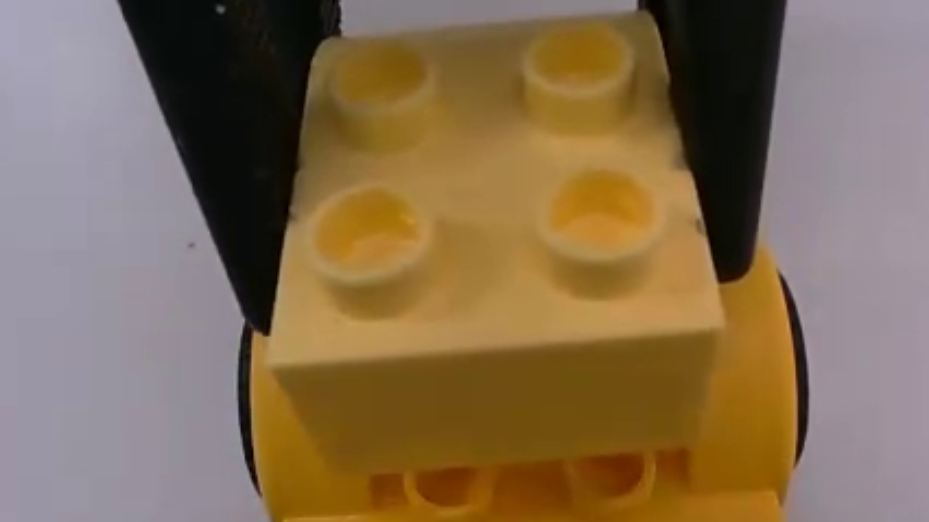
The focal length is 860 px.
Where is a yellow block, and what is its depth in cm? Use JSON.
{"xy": [495, 298], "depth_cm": 6.4}
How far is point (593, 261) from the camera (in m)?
0.06
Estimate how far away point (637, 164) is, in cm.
7.1
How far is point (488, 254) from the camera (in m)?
0.07
